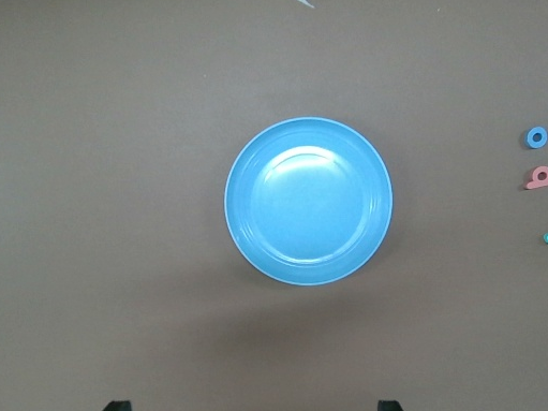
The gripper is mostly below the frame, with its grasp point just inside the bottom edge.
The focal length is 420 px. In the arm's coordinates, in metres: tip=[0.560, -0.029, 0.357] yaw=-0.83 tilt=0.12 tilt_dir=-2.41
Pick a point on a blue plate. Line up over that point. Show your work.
Blue plate: pixel (308, 199)
Spot straight below the gripper: (273, 243)
Gap right in the image ≈ 0.044 m
Gap up in the image ≈ 0.054 m
Image right, in the arm's axes = (cos(yaw), sin(yaw)) = (cos(-0.83), sin(-0.83)) = (0.675, -0.738)
Image up, in the arm's axes = (-sin(yaw), cos(yaw)) = (0.738, 0.675)
Move = gap right · image right + gap up · image up = 0.044 · (0.675, -0.738) + 0.054 · (0.738, 0.675) = (0.070, 0.004) m
Target = tip + move = (0.560, -0.029) + (0.070, 0.004) = (0.630, -0.025) m
Length of the move = √(0.070² + 0.004²) = 0.070 m
Already lined up (within 0.02 m)? 0.070 ≥ 0.02, so no
